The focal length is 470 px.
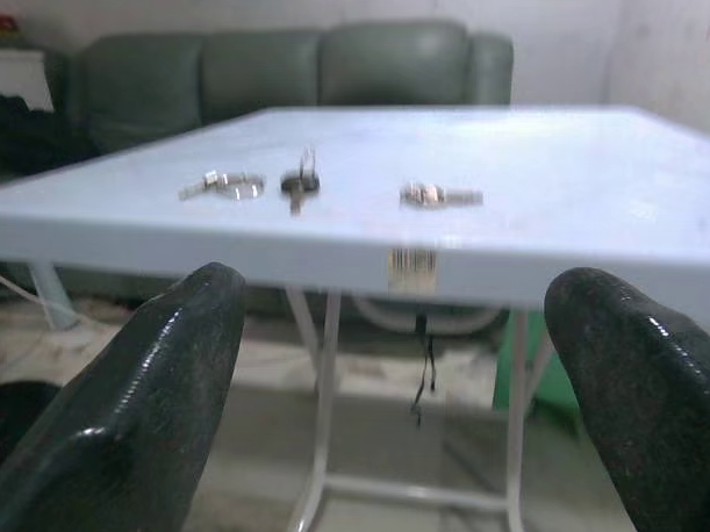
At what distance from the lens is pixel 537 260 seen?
0.279 metres

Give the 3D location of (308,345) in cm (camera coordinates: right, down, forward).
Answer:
(-8.3, 14.1, 84.8)

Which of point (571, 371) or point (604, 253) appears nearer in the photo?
point (571, 371)

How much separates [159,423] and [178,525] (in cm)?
2.0

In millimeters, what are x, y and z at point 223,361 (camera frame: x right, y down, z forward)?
(-24, 17, 86)

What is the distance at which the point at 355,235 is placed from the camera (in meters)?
0.302

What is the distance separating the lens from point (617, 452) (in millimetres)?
76

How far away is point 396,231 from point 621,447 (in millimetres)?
233

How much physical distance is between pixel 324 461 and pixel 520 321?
41.2 cm

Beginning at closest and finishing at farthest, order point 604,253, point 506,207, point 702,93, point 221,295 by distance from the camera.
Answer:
1. point 221,295
2. point 604,253
3. point 506,207
4. point 702,93

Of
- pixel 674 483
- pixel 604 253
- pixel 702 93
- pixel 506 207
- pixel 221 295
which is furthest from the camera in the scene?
pixel 702 93

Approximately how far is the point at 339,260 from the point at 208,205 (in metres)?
0.124

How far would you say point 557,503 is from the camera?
930 millimetres

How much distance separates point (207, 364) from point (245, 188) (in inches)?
13.22

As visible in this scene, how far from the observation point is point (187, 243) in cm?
32.7

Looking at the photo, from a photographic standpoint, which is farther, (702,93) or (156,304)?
(702,93)

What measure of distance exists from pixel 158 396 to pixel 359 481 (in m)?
0.874

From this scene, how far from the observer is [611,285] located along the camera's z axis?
8.6cm

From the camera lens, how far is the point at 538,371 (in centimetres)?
77.6

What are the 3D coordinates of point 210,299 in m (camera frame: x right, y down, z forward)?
(-0.025, 0.006, 0.084)

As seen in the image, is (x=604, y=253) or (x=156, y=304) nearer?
(x=156, y=304)

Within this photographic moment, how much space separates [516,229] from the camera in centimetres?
30.8

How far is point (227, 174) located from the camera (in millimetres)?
455
